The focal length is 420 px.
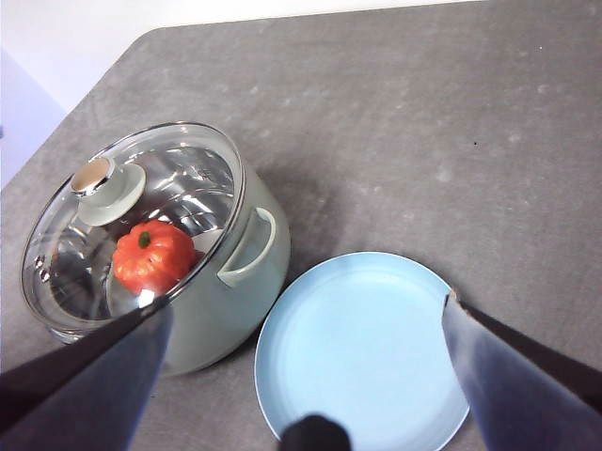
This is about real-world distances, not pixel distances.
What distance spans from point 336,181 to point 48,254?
324mm

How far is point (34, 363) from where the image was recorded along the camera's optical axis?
7.2 cm

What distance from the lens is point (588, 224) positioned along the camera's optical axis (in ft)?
1.31

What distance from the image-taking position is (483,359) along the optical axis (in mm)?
91

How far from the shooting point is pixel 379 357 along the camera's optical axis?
0.297 feet

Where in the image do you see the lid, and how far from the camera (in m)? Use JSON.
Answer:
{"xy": [133, 221], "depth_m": 0.483}

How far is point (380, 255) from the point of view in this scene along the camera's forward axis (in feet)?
1.40

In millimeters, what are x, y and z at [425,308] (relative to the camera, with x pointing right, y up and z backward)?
(109, -79, -396)

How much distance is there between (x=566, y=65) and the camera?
515mm

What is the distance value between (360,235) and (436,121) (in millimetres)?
184

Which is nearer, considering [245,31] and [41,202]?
[41,202]

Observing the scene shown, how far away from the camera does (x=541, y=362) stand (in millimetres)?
74

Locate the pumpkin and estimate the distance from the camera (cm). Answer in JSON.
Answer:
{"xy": [152, 256], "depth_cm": 41.2}

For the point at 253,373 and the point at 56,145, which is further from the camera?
the point at 56,145

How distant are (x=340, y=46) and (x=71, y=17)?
30.84 inches

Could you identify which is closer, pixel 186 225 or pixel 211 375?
pixel 211 375

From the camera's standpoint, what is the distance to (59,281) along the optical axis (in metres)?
0.42

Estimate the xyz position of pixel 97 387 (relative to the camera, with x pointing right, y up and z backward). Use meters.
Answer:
(-0.036, -0.028, -0.072)

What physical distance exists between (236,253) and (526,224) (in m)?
0.28
